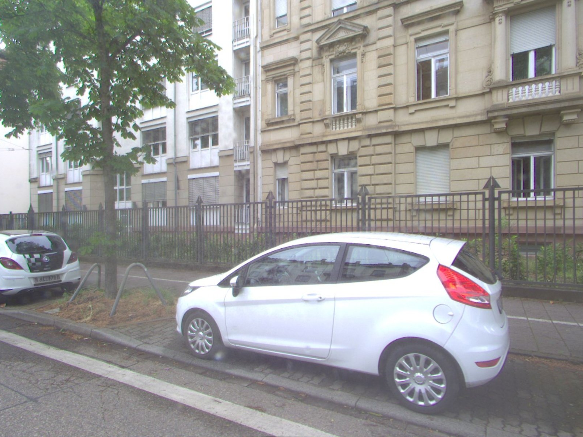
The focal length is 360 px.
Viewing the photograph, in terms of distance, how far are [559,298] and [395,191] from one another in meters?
7.73

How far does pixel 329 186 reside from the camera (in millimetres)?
14985

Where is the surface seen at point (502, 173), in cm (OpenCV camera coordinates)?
(693, -141, 1219)

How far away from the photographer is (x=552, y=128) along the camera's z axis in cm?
1160

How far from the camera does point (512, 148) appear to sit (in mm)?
12276

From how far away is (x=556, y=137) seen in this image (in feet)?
38.1

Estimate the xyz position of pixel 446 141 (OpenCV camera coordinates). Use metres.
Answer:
(5.48, -2.61, 13.01)

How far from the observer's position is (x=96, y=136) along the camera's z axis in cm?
656

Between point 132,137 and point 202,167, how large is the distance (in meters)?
12.1

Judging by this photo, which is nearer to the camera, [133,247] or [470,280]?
[470,280]

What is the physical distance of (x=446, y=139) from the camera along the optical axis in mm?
13017

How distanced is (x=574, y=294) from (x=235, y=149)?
46.8ft

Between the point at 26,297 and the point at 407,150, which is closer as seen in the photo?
the point at 26,297

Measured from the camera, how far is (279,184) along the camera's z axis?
1684 cm

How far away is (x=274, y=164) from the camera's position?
16.5 m

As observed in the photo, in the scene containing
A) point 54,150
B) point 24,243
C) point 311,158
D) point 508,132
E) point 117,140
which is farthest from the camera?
point 54,150

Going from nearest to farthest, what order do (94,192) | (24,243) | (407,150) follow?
(24,243) → (407,150) → (94,192)

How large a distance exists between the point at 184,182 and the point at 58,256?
38.6 feet

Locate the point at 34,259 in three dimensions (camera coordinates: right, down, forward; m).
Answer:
(-5.44, 0.84, 7.28)

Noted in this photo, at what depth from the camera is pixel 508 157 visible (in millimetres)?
12128

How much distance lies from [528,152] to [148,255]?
13.0m

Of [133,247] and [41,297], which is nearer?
[41,297]

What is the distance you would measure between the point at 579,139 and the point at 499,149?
2.04 m
